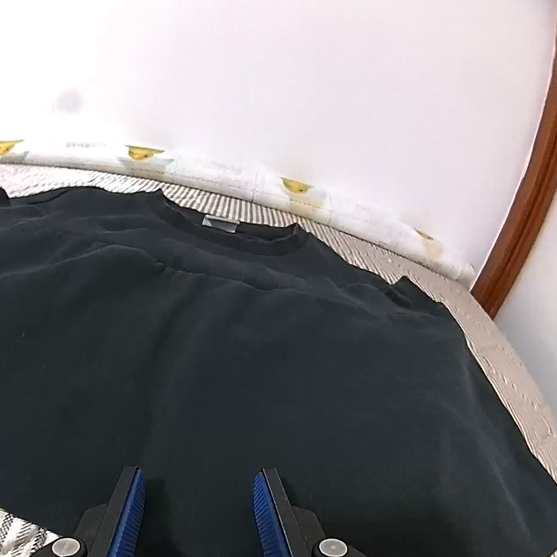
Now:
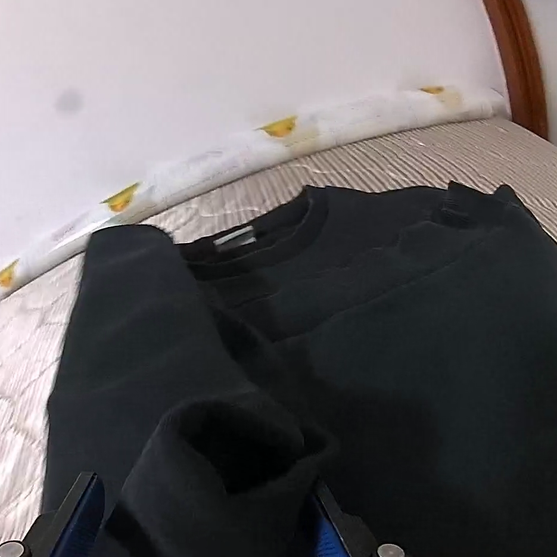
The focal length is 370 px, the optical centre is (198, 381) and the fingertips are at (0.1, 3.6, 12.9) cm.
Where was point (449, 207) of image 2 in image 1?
[396, 289]
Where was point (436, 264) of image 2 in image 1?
[370, 303]
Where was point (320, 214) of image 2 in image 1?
[295, 244]
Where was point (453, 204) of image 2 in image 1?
[400, 289]
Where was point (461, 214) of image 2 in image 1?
[404, 297]
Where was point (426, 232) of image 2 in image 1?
[372, 292]
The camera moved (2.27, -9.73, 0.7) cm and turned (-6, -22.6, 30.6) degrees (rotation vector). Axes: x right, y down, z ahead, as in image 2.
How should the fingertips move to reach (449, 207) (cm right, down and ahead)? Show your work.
Same point in image 1: (396, 289)
Lens distortion: large, but it mostly cancels out here
Without the rotation = (396, 289) rotated by (6, 22.6, -30.6) degrees = (527, 35)
Shift in y = 35 - 207 = -172 px
Pixels from centre = 35 - 381 = -346 px
Depth = (focal length * move down - pixels from centre * move ahead) / shift = (370 * (-9.73) - (-346) * 0.7) / (-172) = (-3600.1 - (-242.2)) / (-172) = -3357.9 / (-172) = 19.5 cm
Right of the camera ≈ 17.8 cm
Down from the camera ≈ -12.4 cm
From the fingertips = (right, down, depth) - fingertips = (17.8, -12.4, 19.5) - (0.1, 3.6, 12.9) = (17.7, -16.0, 6.6) cm
If I closed now, would that point be between the fingertips? no
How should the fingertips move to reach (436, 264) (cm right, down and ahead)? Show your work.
Same point in image 1: (370, 303)
Lens distortion: large, but it mostly cancels out here
Without the rotation = (370, 303) rotated by (6, 22.6, -30.6) degrees = (497, 80)
Shift in y = 80 - 264 = -184 px
Pixels from centre = 80 - 381 = -301 px
Depth = (focal length * move down - pixels from centre * move ahead) / shift = (370 * (-9.73) - (-301) * 0.7) / (-184) = (-3600.1 - (-210.7)) / (-184) = -3389.4 / (-184) = 18.4 cm
Right of the camera ≈ 14.6 cm
Down from the camera ≈ -7.2 cm
From the fingertips = (right, down, depth) - fingertips = (14.6, -7.2, 18.4) - (0.1, 3.6, 12.9) = (14.5, -10.8, 5.5) cm
If I closed now, would that point be between the fingertips? no
